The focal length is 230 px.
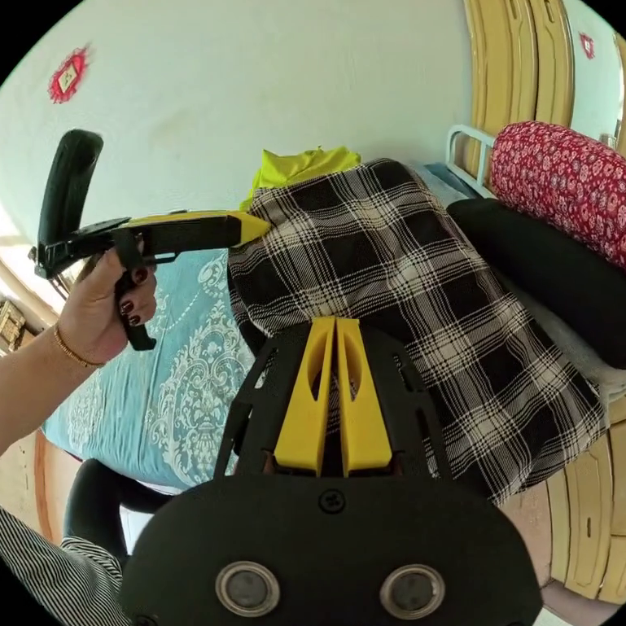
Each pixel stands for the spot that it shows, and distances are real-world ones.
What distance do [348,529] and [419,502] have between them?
1.8 centimetres

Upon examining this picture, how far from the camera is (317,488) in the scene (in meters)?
0.045

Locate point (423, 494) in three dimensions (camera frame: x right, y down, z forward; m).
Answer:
(0.026, 0.044, 0.041)

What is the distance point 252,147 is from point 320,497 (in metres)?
1.146

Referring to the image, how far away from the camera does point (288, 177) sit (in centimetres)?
64.6

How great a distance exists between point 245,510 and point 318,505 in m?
0.018

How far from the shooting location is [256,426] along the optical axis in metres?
0.067

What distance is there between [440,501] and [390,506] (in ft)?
0.044

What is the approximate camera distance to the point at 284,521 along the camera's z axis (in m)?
0.038

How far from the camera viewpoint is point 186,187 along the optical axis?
3.102ft

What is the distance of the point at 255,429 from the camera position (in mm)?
66

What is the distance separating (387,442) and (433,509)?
2.5 centimetres

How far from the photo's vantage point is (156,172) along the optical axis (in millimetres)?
852

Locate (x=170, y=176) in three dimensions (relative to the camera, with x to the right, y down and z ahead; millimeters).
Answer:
(-693, -656, 882)

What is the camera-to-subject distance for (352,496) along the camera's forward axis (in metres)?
0.043

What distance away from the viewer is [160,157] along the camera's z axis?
79.7 centimetres

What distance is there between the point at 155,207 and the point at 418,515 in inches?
56.03

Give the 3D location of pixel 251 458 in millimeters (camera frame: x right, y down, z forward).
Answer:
(-19, 42, 58)
